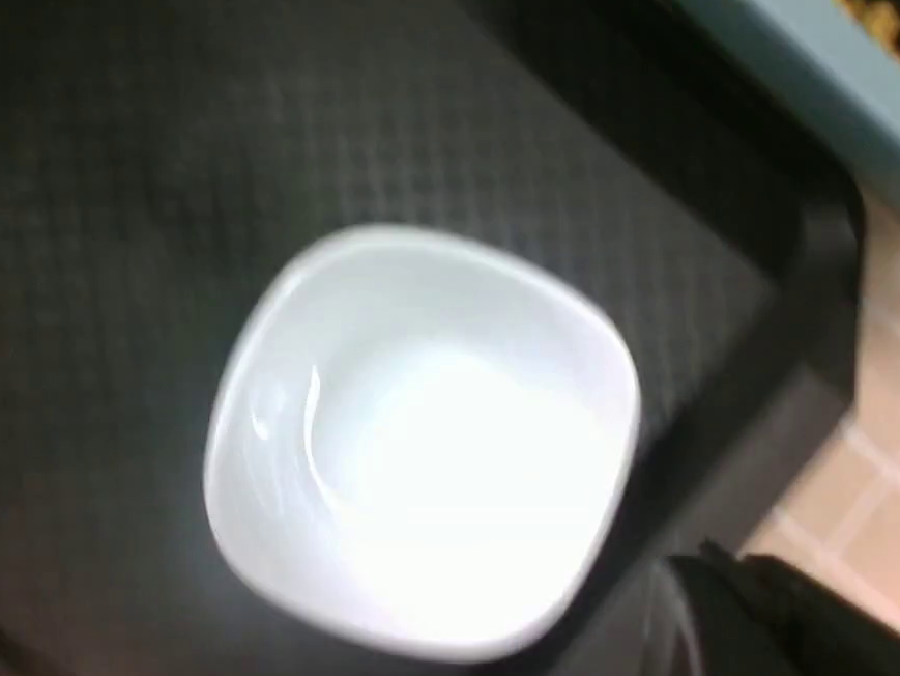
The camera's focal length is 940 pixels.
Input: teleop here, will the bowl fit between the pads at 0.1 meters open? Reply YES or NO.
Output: NO.
